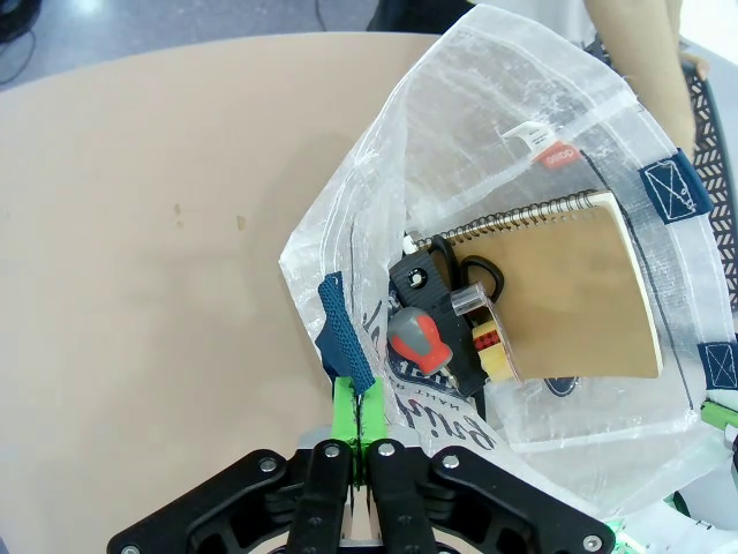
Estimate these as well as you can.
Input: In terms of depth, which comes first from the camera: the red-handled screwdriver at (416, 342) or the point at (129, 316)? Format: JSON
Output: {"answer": "red-handled screwdriver at (416, 342)"}
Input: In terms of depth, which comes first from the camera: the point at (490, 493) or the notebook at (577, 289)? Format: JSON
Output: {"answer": "point at (490, 493)"}
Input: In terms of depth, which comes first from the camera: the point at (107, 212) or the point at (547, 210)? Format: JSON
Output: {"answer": "point at (547, 210)"}
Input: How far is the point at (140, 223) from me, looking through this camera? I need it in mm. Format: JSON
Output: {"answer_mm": 333}
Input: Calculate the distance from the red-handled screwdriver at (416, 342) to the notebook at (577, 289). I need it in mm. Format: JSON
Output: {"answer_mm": 114}
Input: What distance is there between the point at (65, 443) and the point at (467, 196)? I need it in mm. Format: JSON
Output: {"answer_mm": 421}
